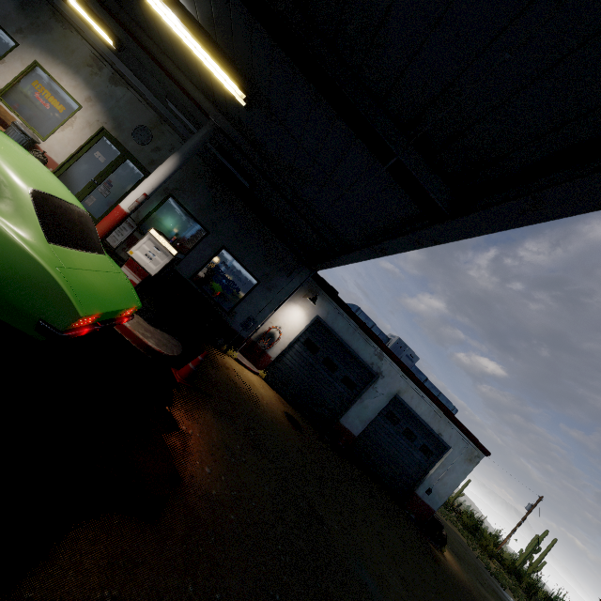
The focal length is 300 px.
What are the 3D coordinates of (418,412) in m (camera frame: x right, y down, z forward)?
(4.84, 4.61, 12.34)

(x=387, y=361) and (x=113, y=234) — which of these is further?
(x=387, y=361)

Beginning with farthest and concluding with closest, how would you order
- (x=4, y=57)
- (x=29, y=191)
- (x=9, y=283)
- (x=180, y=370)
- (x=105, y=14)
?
1. (x=4, y=57)
2. (x=105, y=14)
3. (x=180, y=370)
4. (x=29, y=191)
5. (x=9, y=283)

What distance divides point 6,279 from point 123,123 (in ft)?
29.1

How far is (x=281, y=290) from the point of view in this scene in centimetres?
1032

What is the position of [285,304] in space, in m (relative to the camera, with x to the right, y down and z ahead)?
(-0.55, 0.16, 11.28)

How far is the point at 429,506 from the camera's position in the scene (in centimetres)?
1265

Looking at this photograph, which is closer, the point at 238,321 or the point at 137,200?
the point at 137,200

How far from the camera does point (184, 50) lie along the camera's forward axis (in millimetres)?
5066

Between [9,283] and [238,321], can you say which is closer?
[9,283]

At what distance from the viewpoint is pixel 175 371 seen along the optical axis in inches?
233

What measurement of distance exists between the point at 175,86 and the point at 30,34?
19.8ft

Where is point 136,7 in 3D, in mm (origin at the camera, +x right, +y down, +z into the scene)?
(-2825, -5058, 5180)

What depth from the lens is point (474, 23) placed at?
1769mm

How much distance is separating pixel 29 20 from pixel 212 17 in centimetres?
972

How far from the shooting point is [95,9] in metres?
7.05

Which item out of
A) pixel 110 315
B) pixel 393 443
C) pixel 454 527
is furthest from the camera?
pixel 454 527

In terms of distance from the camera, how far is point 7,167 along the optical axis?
303cm

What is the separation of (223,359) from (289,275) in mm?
3342

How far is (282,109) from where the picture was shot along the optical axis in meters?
4.16

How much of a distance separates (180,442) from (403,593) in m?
5.70

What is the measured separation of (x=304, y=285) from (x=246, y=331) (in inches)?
113

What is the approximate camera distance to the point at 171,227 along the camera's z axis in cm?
973
